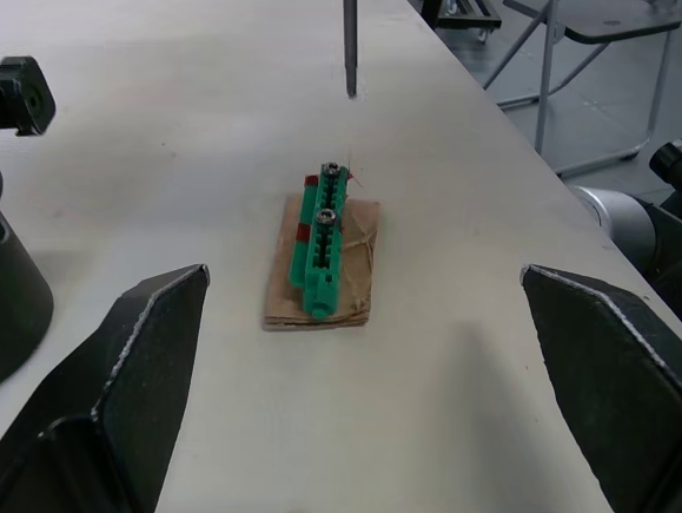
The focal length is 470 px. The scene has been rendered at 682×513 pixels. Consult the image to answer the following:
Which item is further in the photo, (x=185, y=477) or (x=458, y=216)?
(x=458, y=216)

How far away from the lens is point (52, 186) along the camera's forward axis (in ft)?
0.493

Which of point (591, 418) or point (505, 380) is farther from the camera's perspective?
point (505, 380)

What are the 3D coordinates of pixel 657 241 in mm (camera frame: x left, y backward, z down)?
(-194, -286, -9)

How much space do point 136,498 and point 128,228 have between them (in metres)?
0.092

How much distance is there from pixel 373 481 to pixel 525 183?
0.356 ft

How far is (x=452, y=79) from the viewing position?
205mm

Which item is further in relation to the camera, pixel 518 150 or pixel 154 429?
pixel 518 150

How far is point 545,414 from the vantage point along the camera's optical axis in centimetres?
10.1

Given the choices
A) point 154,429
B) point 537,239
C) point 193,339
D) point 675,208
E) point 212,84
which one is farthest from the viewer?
point 675,208

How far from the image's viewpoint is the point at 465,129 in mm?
178

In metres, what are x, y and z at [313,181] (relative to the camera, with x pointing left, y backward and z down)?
(0.008, -0.137, -0.022)

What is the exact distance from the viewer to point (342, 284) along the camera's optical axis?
0.122 meters

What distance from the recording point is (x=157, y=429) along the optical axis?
0.242 ft

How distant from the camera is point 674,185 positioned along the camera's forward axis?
437 millimetres

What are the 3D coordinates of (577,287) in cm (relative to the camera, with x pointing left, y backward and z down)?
(-4.1, -8.0, 0.5)

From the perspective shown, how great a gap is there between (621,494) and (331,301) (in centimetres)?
6.6

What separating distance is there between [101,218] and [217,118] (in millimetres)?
63

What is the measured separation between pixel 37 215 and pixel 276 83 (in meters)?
0.108

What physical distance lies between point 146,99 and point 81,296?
0.337 ft

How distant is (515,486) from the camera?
0.091 metres

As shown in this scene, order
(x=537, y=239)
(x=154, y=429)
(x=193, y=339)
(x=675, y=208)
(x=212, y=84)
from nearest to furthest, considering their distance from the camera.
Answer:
1. (x=154, y=429)
2. (x=193, y=339)
3. (x=537, y=239)
4. (x=212, y=84)
5. (x=675, y=208)

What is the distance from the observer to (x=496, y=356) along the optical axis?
11.1 cm
